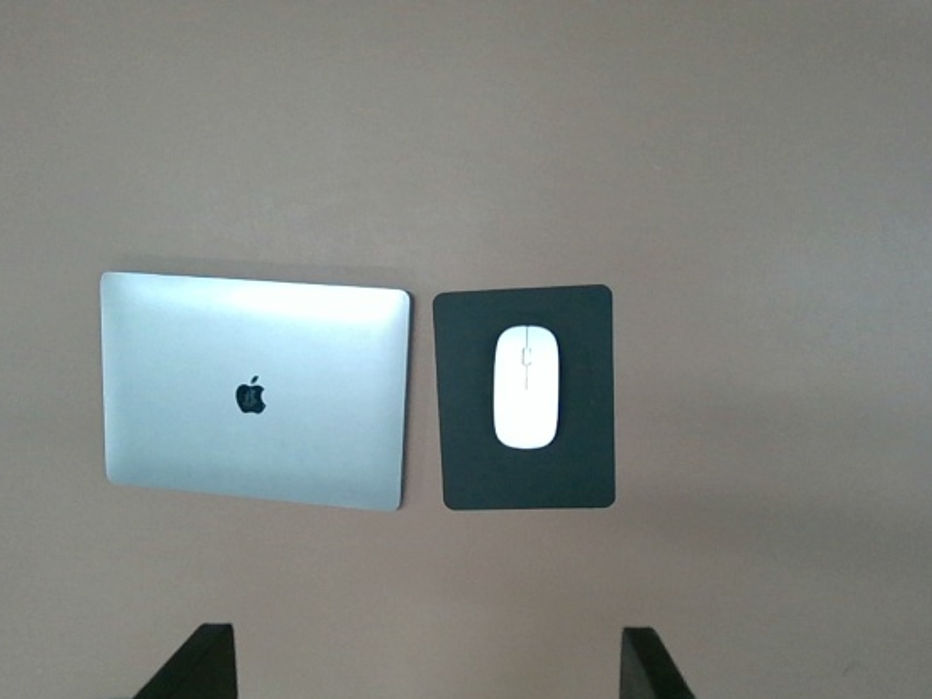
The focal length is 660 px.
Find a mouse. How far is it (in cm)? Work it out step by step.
Position in the image: (525, 356)
Edge pixels: (526, 325), (526, 449)
Apparent size = 449 - 325 = 124 px
True size ≈ 11.3 cm
Distance = focal length × true size / apparent size = 660 × 11.3 / 124 = 60.1 cm
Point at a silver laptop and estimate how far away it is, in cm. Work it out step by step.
Position in the image: (247, 388)
Edge pixels: (104, 381), (405, 400)
Apparent size = √((405 - 104)² + (400 - 381)²) = 302 px
True size ≈ 30.4 cm
Distance = focal length × true size / apparent size = 660 × 30.4 / 302 = 66.4 cm
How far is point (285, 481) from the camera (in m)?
0.644
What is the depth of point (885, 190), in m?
0.562
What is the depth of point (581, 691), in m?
0.658
